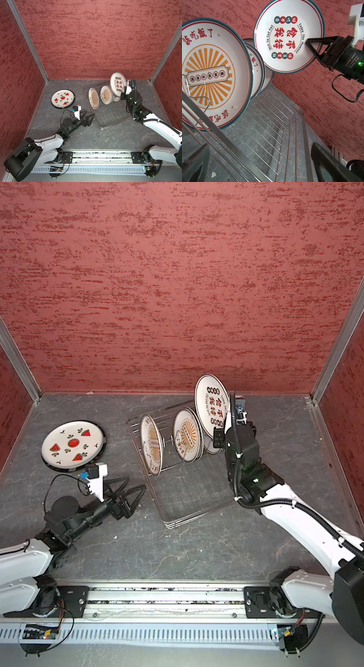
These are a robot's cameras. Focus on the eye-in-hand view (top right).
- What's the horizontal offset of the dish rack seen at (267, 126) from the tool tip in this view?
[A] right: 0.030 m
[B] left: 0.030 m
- [A]
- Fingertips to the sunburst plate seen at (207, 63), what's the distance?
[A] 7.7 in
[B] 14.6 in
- [A]
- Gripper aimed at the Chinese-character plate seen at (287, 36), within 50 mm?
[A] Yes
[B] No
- [B]
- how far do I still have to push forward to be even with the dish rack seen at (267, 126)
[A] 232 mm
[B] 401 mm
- [A]
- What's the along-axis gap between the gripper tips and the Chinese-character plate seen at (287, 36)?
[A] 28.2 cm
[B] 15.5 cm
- [A]
